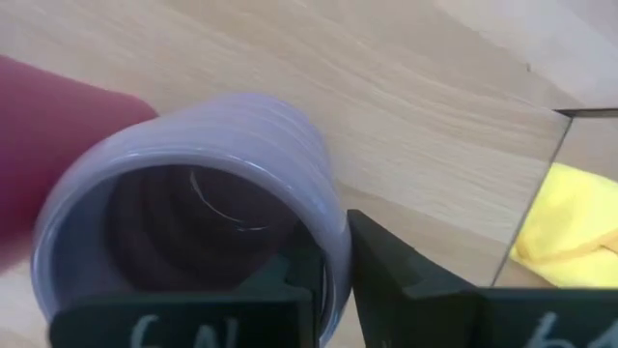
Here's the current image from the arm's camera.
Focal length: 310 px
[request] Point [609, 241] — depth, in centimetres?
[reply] Somewhere near 22.1 centimeters.
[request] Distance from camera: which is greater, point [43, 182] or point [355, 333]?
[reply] It would be point [355, 333].
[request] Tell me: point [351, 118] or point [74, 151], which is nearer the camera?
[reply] The closer one is point [74, 151].
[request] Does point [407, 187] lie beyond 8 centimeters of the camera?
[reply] Yep
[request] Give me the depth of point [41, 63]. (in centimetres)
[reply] It's 20.1 centimeters away.
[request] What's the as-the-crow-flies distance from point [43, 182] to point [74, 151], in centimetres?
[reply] Somewhere around 2.0 centimeters.
